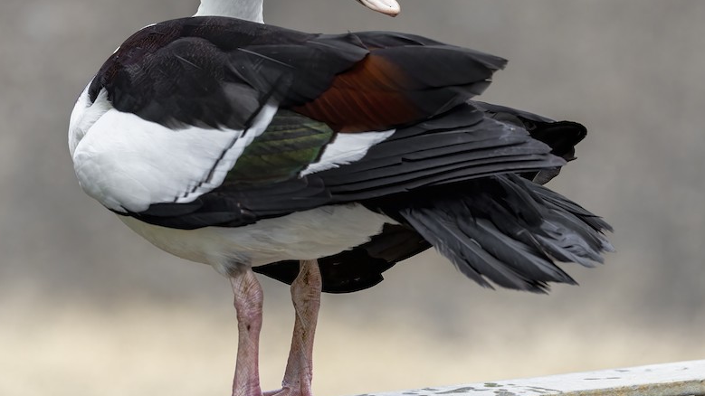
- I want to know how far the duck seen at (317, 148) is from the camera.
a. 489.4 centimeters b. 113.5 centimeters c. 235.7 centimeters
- b
